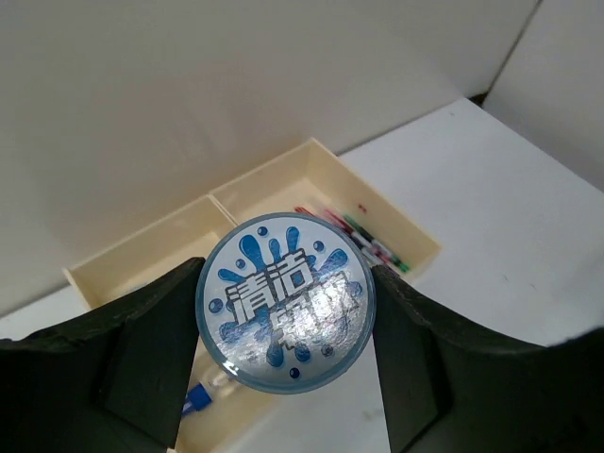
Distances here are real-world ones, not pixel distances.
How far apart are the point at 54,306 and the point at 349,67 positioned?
0.44 metres

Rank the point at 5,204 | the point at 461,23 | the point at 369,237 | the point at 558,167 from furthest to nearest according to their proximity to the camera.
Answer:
the point at 558,167, the point at 461,23, the point at 369,237, the point at 5,204

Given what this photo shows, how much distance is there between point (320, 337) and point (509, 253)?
487 mm

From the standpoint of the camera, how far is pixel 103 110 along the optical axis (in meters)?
0.30

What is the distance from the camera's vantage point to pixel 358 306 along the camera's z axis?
0.424 ft

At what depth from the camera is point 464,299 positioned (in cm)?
46.8

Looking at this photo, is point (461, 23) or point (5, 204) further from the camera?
point (461, 23)

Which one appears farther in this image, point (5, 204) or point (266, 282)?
point (5, 204)

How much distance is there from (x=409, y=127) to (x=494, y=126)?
0.17m

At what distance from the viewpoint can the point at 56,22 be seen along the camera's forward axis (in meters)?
0.24

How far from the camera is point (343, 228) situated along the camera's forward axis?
1.625 feet

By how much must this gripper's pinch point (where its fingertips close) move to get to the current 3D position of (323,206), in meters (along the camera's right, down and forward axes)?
(0.036, -0.050, 0.376)

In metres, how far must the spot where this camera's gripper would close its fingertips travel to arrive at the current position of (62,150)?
0.26

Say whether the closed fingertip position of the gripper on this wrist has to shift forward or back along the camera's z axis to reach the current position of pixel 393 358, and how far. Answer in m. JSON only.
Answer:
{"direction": "back", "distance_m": 0.042}

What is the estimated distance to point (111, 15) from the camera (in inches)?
10.00

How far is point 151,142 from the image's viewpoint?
0.35 meters

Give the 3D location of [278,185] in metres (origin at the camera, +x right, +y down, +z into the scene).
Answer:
(-0.033, -0.062, 0.521)

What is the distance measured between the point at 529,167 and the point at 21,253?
730mm

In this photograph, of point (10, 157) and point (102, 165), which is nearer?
point (10, 157)

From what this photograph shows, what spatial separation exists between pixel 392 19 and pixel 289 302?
42.9cm

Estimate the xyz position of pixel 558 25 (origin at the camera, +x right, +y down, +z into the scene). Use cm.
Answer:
(42.4, -33.8, 60.7)

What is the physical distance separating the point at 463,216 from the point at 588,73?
0.34m

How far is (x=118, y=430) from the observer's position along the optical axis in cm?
8.0

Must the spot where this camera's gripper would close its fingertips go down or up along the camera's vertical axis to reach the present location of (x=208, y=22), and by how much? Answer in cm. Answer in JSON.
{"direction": "up", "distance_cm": 18.6}

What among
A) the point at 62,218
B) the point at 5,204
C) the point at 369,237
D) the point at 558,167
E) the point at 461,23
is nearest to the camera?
the point at 5,204

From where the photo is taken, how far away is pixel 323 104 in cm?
47.6

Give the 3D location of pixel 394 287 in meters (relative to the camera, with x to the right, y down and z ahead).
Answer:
(0.028, 0.018, 0.114)
